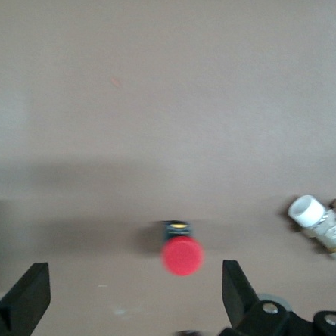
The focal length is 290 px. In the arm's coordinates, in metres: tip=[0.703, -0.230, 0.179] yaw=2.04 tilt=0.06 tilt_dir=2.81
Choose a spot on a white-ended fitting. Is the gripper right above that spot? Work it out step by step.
White-ended fitting: pixel (330, 233)
Going straight down, the gripper lands at: (141, 200)
Gap right in the image ≈ 0.223 m
Gap up in the image ≈ -0.041 m
Image right, in the arm's axes = (cos(yaw), sin(yaw)) = (cos(2.04), sin(2.04)) = (-0.452, 0.892)
Image up, in the arm's axes = (-sin(yaw), cos(yaw)) = (-0.892, -0.452)
Move = gap right * image right + gap up * image up = 0.223 * (-0.452, 0.892) + (-0.041) * (-0.892, -0.452) = (-0.064, 0.217) m
New position = tip + move = (0.703, -0.230) + (-0.064, 0.217) = (0.639, -0.013) m
Length of the move = sqrt((-0.064)^2 + 0.217^2) = 0.226 m
Lined up (within 0.02 m)? 0.226 >= 0.02, so no
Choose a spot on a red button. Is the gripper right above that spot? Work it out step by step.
Red button: pixel (180, 251)
Going straight down, the gripper lands at: (141, 200)
Gap right in the image ≈ 0.039 m
Gap up in the image ≈ -0.039 m
Image right, in the arm's axes = (cos(yaw), sin(yaw)) = (cos(2.04), sin(2.04)) = (-0.452, 0.892)
Image up, in the arm's axes = (-sin(yaw), cos(yaw)) = (-0.892, -0.452)
Move = gap right * image right + gap up * image up = 0.039 * (-0.452, 0.892) + (-0.039) * (-0.892, -0.452) = (0.017, 0.052) m
New position = tip + move = (0.703, -0.230) + (0.017, 0.052) = (0.720, -0.178) m
Length of the move = sqrt(0.017^2 + 0.052^2) = 0.055 m
Lined up (within 0.02 m)? 0.055 >= 0.02, so no
